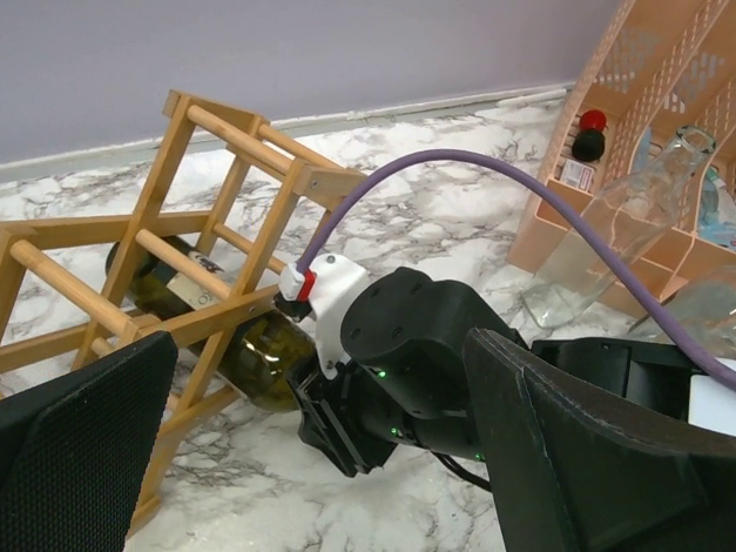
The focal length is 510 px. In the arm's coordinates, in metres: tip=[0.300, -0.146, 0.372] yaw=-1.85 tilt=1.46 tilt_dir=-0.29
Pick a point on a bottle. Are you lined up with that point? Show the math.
Bottle: at (630, 211)
Where the gripper would land if lowered straight down: (298, 520)
Gap right in the picture ≈ 0.258 m
Gap up in the picture ≈ 0.203 m
Picture right, in the arm's axes = (cos(yaw), sin(yaw)) = (cos(-1.85), sin(-1.85)) = (-0.276, -0.961)
Picture up, in the arm's axes = (-sin(yaw), cos(yaw)) = (0.961, -0.276)
Move = gap right * picture right + gap up * picture up = 0.258 * (-0.276, -0.961) + 0.203 * (0.961, -0.276) = (0.124, -0.304) m
Target = tip + move = (0.300, -0.146) + (0.124, -0.304) = (0.424, -0.450) m
Distance to move = sqrt(0.124^2 + (-0.304)^2) = 0.328 m
Lined up (within 0.02 m)? 0.328 >= 0.02, so no
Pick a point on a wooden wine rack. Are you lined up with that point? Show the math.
Wooden wine rack: at (312, 179)
Where the gripper would land if lowered straight down: (298, 520)
Gap right in the picture ≈ -0.002 m
Gap up in the picture ≈ 0.166 m
Picture right, in the arm's axes = (cos(yaw), sin(yaw)) = (cos(-1.85), sin(-1.85)) = (-0.276, -0.961)
Picture up, in the arm's axes = (-sin(yaw), cos(yaw)) = (0.961, -0.276)
Move = gap right * picture right + gap up * picture up = -0.002 * (-0.276, -0.961) + 0.166 * (0.961, -0.276) = (0.160, -0.044) m
Target = tip + move = (0.300, -0.146) + (0.160, -0.044) = (0.460, -0.190) m
Distance to move = sqrt(0.160^2 + (-0.044)^2) = 0.166 m
Lined up (within 0.02 m)? 0.166 >= 0.02, so no
